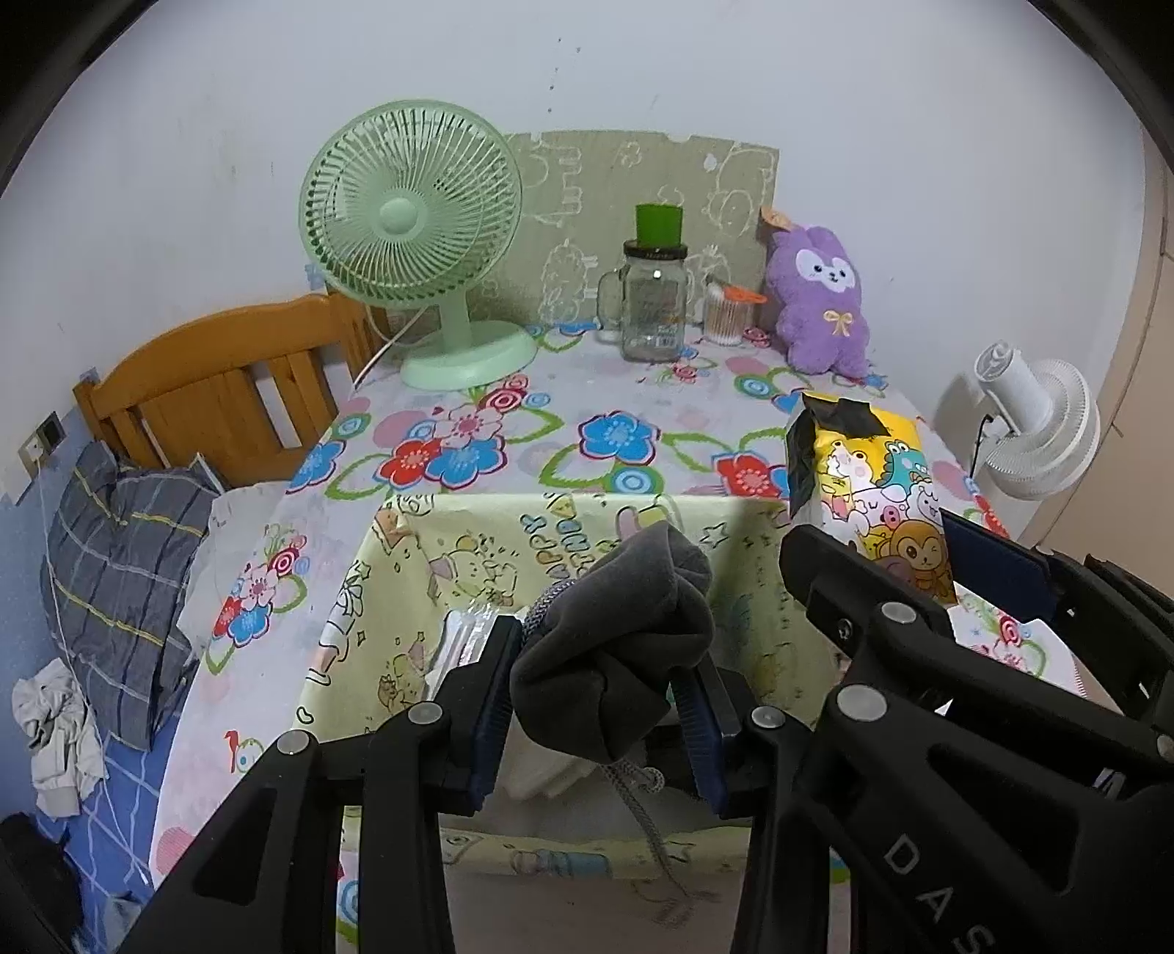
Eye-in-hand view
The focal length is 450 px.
How far back from the lens is the green desk fan seen at [409, 207]?
A. 29.7 cm
B. 18.3 cm

A

the bundled dark grey cloth seen at [588, 680], width
A. 1.4 cm
B. 3.0 cm
C. 0.6 cm

B

Identify whichever of the pale yellow cartoon-print fabric bin seen at [434, 555] and the green lid seen at [658, 223] lies farther from the camera.
A. the green lid
B. the pale yellow cartoon-print fabric bin

A

Where along the depth axis is the bundled dark grey cloth seen at [588, 680], counting from the camera?
A. 8.4 cm
B. 12.0 cm

A

